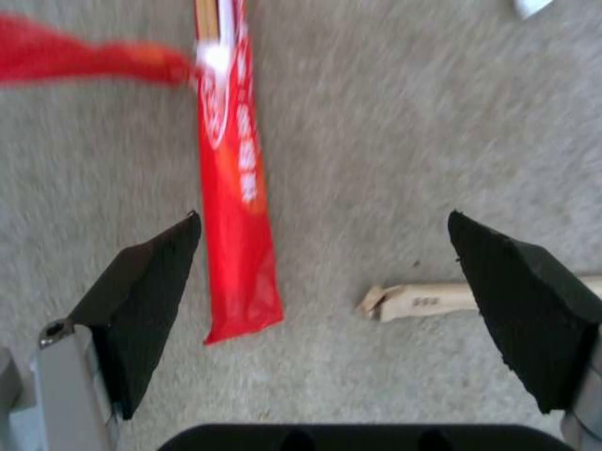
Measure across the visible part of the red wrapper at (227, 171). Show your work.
True span ≈ 3.7 cm
Edges: (201, 172), (263, 170)
Apparent span = √((263 − 201)² + (172 − 170)²) = 62 px
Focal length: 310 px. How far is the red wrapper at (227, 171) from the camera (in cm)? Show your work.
Depth = focal length × true span ÷ apparent span = 310 × 3.7 ÷ 62 = 18.5 cm
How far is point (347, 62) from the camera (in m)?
0.205
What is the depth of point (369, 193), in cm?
21.3
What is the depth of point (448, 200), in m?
0.219
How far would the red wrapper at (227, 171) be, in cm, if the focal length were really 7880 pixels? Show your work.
Depth = focal length × true span ÷ apparent span = 7880 × 3.7 ÷ 62 = 470.3 cm
